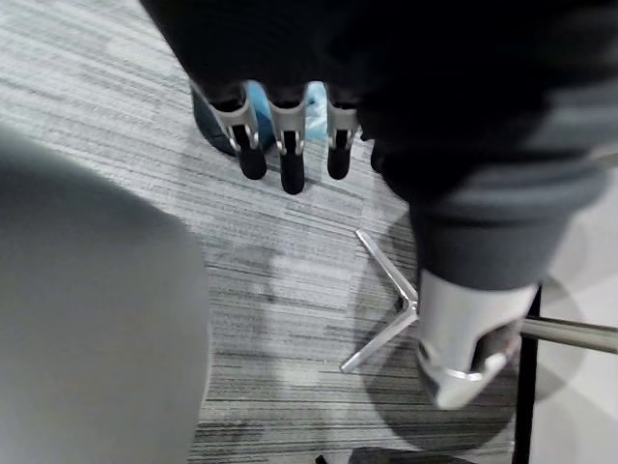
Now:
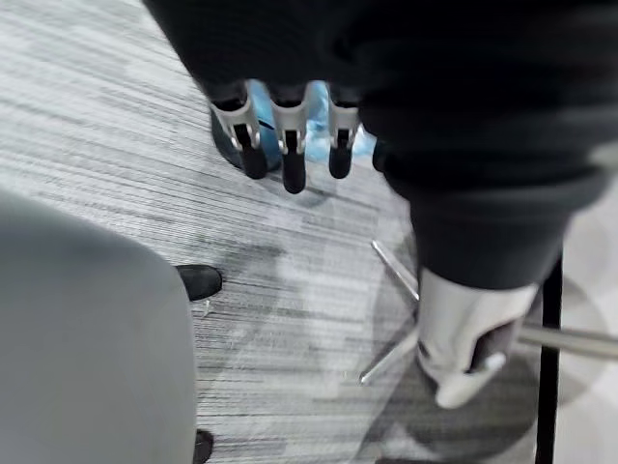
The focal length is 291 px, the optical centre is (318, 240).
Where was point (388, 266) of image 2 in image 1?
[371, 255]
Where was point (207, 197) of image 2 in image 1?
[188, 179]
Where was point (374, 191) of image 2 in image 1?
[359, 181]
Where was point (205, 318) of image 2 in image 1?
hidden
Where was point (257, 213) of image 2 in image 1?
[240, 197]
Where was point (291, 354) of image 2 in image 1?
[270, 340]
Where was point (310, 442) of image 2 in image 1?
[287, 429]
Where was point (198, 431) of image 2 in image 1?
hidden
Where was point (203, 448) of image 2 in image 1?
hidden
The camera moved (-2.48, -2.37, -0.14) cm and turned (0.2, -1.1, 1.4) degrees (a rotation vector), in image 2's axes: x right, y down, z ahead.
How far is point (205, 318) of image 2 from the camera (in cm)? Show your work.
Same point in image 1: hidden, so can't triangulate
Depth ≈ 54.0 cm
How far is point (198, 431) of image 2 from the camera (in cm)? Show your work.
Same point in image 1: hidden, so can't triangulate
Depth ≈ 52.1 cm
